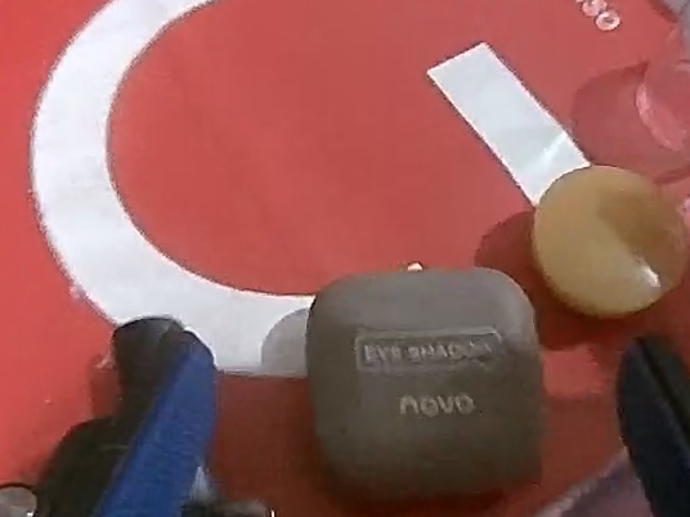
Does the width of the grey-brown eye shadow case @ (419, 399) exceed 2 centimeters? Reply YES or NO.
YES
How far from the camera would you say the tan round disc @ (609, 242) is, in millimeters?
180 millimeters
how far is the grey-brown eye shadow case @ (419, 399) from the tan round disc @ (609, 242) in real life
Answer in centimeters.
6.0 centimeters
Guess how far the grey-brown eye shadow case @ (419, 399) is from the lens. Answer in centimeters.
15.1 centimeters
